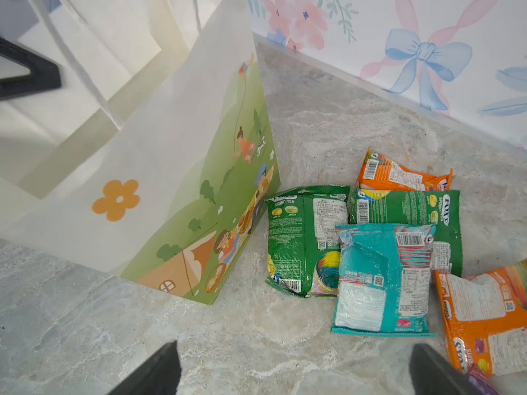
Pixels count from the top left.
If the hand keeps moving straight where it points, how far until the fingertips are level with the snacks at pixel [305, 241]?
0.234 metres
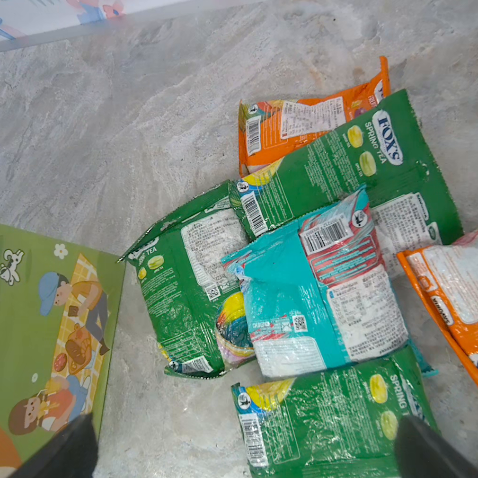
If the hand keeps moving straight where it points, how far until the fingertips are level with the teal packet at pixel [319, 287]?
0.134 metres
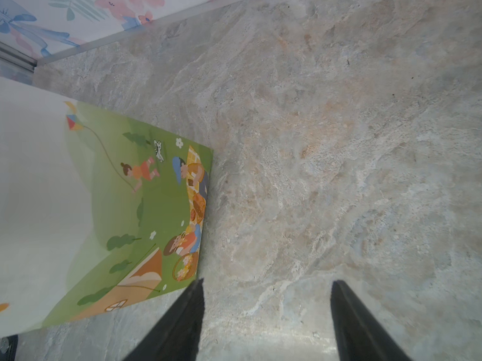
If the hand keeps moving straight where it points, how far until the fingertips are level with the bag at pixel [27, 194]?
0.054 metres
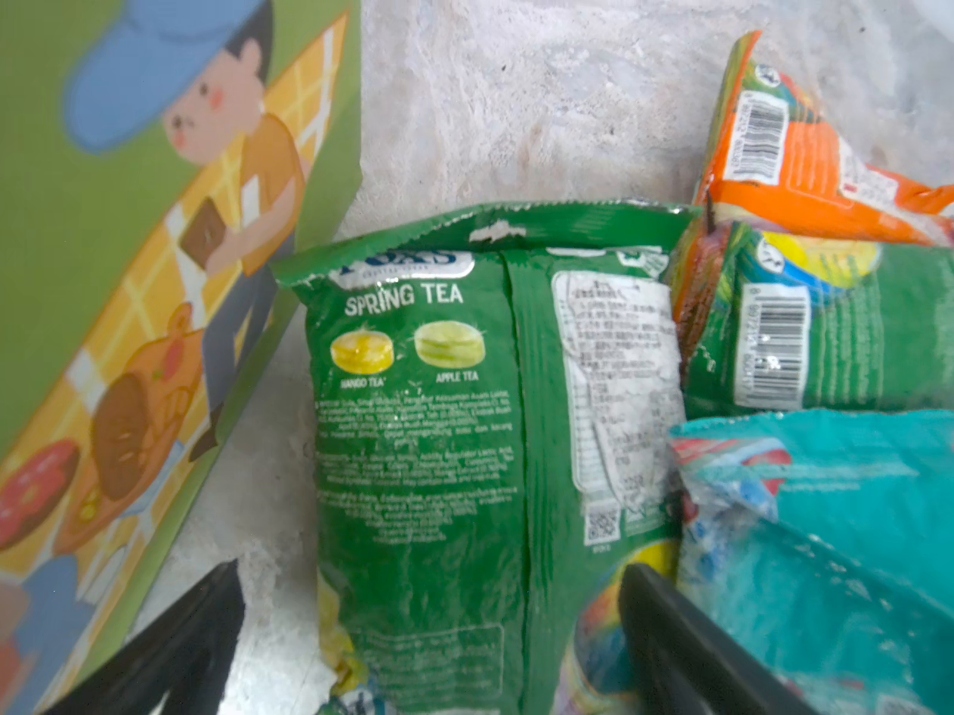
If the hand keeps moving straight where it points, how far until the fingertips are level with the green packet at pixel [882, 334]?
0.052 metres
